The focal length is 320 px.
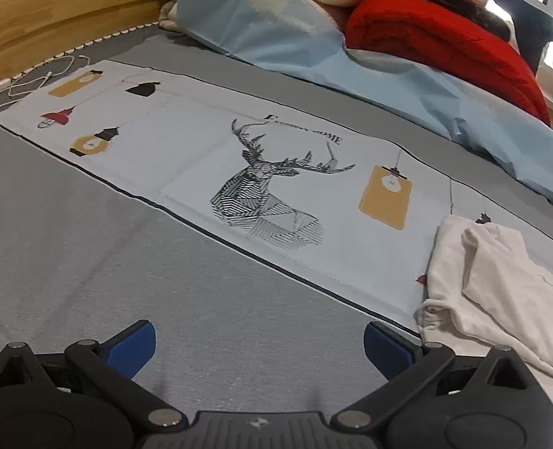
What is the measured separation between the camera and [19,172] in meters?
0.332

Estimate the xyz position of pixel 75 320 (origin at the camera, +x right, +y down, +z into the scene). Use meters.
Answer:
(-0.169, 0.079, 0.223)

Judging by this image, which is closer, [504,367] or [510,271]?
[504,367]

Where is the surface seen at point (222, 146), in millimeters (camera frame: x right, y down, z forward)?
(-72, -105, 420)

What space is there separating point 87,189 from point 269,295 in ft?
0.804

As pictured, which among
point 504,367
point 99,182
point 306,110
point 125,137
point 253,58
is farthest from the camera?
point 253,58

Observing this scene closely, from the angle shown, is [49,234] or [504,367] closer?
[504,367]

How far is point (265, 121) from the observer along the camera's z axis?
0.486 metres

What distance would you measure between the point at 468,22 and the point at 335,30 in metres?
0.335

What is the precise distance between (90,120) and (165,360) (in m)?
0.405

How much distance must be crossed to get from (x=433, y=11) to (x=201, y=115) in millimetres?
581

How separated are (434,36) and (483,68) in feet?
0.430

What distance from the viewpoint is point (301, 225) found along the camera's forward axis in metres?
0.341

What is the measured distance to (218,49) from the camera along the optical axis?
0.708 m

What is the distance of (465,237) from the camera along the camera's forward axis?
1.076 feet

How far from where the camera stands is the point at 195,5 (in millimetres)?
640

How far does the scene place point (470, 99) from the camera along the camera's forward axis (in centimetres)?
57.8

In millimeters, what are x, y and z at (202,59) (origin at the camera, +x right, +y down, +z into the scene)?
(-167, -388, 667)

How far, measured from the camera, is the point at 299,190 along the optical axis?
0.382m

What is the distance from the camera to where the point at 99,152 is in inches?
14.85

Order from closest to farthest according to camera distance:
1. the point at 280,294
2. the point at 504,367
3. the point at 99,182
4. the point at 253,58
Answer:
the point at 504,367, the point at 280,294, the point at 99,182, the point at 253,58

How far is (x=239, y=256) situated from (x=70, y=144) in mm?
310
